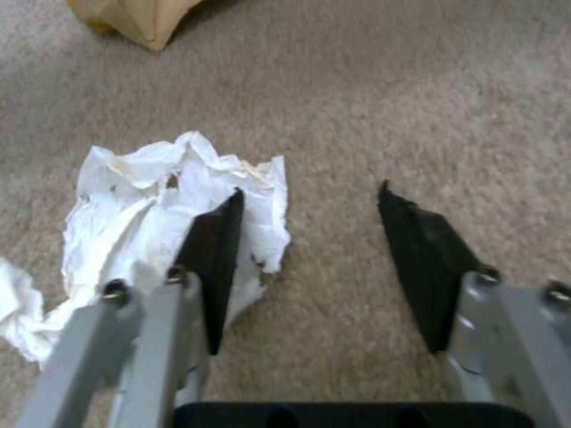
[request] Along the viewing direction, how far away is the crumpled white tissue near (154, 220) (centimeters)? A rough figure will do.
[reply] ~13 cm
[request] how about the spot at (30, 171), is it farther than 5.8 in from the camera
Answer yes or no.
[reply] yes
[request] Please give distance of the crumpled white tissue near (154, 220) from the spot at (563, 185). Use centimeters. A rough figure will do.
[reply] ~18 cm
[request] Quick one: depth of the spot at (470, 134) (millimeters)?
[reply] ~143 mm
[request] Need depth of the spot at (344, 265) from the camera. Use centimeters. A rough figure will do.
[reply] ~13 cm
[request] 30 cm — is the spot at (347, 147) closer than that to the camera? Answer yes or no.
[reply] yes
